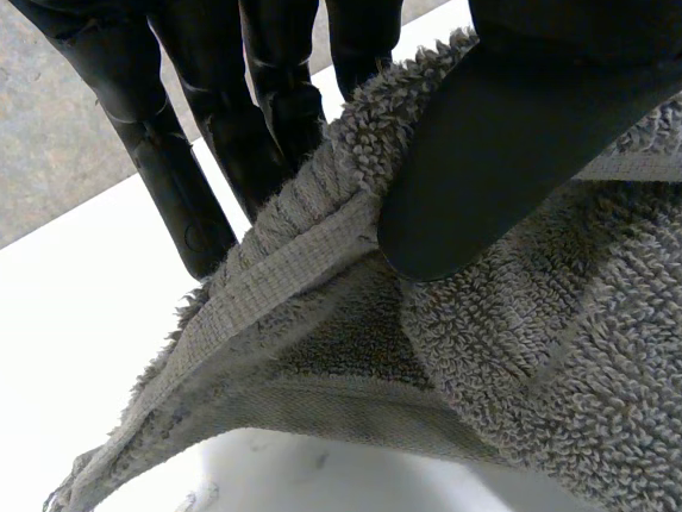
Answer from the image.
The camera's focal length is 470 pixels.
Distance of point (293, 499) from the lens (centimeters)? 15.6 centimeters from the camera.
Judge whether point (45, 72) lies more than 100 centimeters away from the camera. no
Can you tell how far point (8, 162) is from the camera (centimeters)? Looks like 58.2 centimeters.
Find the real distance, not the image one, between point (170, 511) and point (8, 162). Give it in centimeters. Around 58.1 centimeters.
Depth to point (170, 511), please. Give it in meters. It's 0.168 meters away.
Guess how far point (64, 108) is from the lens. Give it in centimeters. The depth is 59.4 centimeters.
